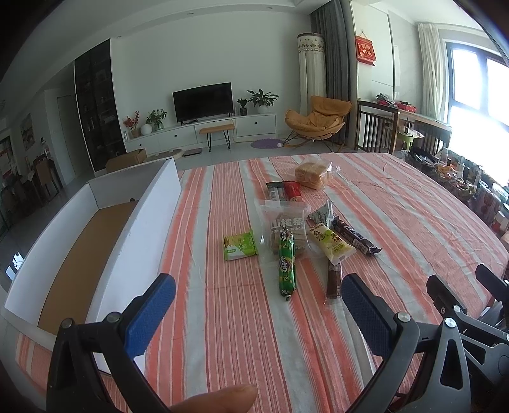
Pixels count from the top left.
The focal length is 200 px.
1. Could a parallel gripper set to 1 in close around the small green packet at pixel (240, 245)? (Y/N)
N
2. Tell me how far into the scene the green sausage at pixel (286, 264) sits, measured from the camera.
about 10.1 in
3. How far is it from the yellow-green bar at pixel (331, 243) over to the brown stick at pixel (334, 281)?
about 2.3 in
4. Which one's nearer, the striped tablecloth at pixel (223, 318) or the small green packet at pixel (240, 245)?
the striped tablecloth
